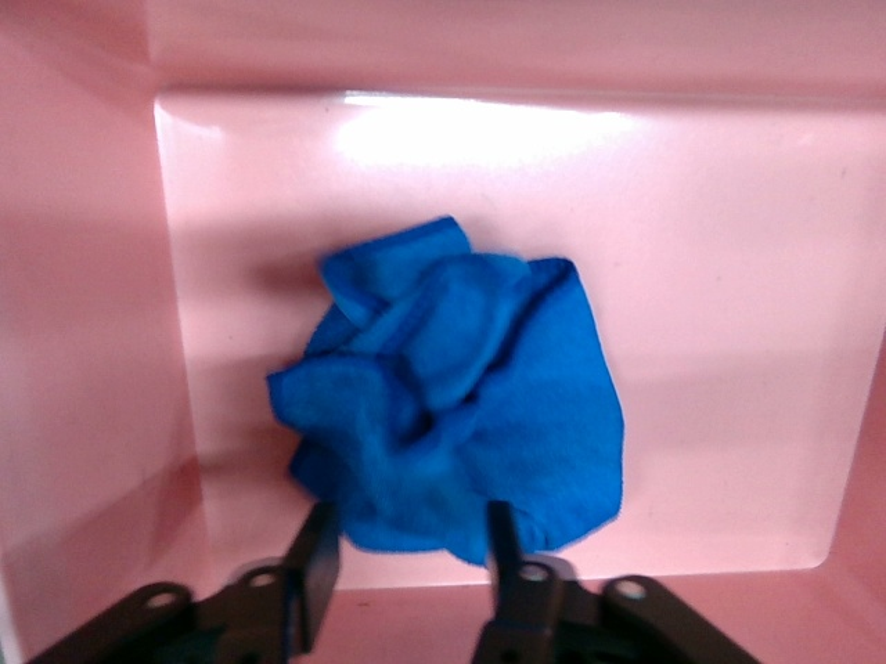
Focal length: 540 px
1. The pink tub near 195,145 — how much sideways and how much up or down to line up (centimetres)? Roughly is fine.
left by 8 and up by 12
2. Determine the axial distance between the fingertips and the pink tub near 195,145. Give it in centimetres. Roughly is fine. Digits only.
4
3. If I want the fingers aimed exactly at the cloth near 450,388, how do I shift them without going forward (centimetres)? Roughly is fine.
right by 1 and up by 4
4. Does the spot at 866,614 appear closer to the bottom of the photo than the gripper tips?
yes
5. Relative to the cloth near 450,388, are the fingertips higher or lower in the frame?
lower
